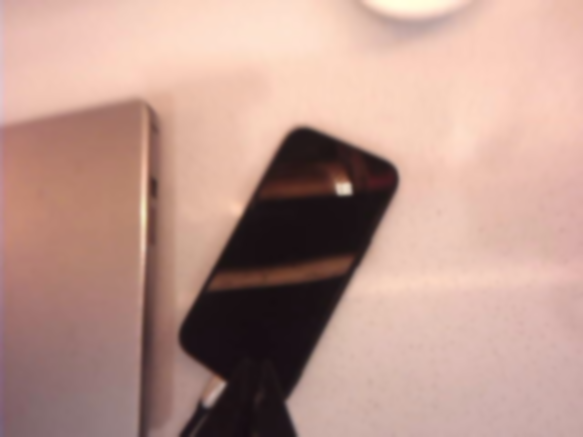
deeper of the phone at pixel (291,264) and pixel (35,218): Pixel (35,218)
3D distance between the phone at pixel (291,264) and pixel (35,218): 7.4 inches
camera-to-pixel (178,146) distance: 11.9 inches
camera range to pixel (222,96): 11.9 inches
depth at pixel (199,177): 11.6 inches
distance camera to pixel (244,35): 12.1 inches
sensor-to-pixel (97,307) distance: 10.5 inches
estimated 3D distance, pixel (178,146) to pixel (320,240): 5.1 inches
